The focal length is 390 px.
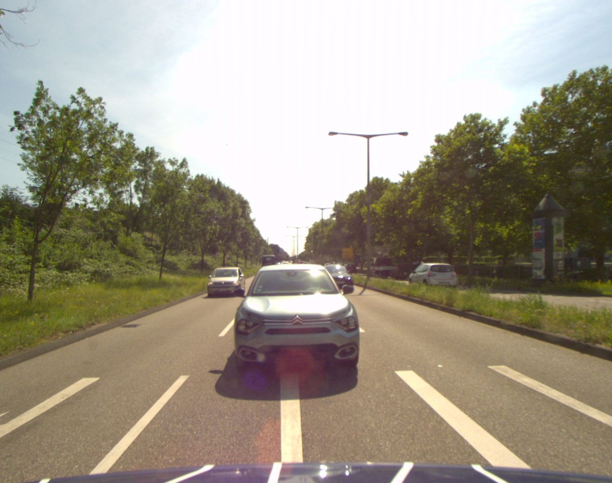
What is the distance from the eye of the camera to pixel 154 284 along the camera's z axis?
22923 mm

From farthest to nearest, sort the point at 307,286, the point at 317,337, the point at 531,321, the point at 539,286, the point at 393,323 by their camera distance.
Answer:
the point at 539,286
the point at 393,323
the point at 531,321
the point at 307,286
the point at 317,337

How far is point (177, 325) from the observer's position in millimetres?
10608

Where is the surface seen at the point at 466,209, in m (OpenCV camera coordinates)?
(12.30, -2.35, 31.28)

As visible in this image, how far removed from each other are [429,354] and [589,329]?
273cm

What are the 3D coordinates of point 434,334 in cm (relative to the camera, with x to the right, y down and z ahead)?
(280, 208, 867)

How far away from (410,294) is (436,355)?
835 centimetres

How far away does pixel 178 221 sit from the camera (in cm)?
2803

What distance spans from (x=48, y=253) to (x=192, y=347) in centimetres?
1463

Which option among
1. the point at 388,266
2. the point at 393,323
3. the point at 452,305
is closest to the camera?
the point at 393,323

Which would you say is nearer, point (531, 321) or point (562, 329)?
point (562, 329)

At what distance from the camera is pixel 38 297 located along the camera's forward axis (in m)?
14.5

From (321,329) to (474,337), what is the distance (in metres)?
4.82

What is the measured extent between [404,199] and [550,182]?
47.8 feet

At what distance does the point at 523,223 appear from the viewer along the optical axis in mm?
32591

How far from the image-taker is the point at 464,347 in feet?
23.9

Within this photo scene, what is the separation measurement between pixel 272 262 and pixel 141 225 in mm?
31838

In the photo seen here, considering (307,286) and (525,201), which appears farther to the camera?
(525,201)

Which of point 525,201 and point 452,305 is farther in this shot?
point 525,201

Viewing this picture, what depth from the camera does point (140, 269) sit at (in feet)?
90.5

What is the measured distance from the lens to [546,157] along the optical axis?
1375 inches

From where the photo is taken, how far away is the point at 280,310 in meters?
5.39

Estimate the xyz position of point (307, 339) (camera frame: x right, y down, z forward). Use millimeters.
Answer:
(6, 1245, 4818)
